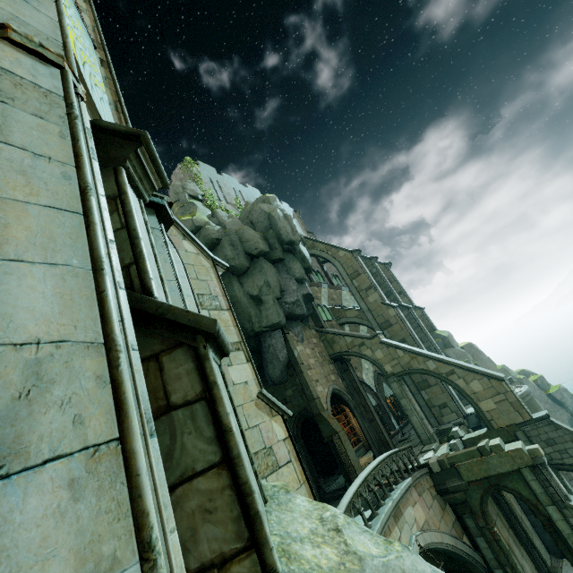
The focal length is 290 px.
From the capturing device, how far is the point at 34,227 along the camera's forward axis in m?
1.66

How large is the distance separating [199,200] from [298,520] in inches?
1058

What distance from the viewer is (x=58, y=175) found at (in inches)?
78.7

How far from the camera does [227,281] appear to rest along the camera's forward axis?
70.0ft

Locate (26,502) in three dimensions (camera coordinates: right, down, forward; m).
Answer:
(-0.95, 0.79, 1.04)

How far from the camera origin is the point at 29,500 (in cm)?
105

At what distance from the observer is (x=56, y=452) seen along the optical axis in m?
1.18

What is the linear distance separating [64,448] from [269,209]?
24.8 metres

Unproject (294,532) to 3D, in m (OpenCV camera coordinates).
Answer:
(0.05, 1.77, 2.07)

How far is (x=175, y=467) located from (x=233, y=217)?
23.9m

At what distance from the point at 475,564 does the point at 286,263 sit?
770 inches

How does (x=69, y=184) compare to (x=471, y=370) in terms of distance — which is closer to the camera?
(x=69, y=184)

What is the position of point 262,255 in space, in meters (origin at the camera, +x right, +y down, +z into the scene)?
(-1.83, -2.38, 22.06)

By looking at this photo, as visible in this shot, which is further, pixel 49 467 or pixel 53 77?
pixel 53 77

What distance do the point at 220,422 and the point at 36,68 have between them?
3.38 metres

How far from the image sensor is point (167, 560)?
52.4 inches

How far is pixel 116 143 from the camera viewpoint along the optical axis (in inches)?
134

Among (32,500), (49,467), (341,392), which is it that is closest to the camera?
(32,500)

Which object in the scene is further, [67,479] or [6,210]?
[6,210]

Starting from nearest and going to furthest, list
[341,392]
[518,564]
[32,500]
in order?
[32,500] < [518,564] < [341,392]

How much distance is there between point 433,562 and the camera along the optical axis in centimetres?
1406

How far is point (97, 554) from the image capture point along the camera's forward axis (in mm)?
1089

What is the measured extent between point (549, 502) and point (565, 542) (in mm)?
1438
